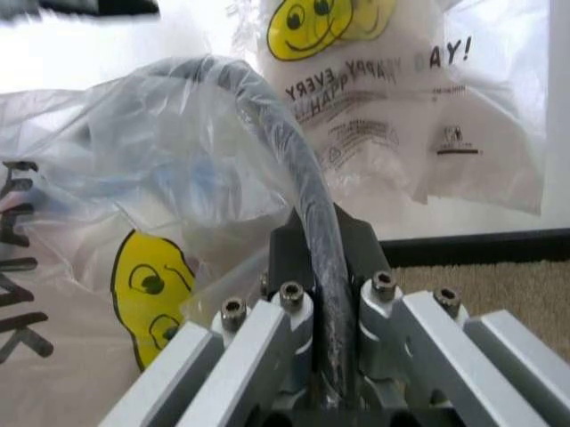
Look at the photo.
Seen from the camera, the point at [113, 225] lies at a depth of 17.3 centimetres.
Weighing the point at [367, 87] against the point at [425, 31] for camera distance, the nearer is the point at [425, 31].
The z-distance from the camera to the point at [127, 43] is 46.1 centimetres.
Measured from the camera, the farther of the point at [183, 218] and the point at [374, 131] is the point at [374, 131].
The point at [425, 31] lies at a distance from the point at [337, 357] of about 26.4 centimetres.
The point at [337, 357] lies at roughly 8.9 centimetres from the camera.
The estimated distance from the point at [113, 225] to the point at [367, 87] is 31.5 centimetres.
